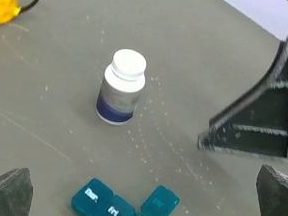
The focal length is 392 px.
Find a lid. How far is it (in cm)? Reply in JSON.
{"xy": [160, 203], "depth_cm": 41.3}
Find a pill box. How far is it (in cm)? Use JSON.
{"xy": [115, 214], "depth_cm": 39.2}
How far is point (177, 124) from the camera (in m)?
0.535
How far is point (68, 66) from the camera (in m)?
0.554
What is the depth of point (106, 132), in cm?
49.3
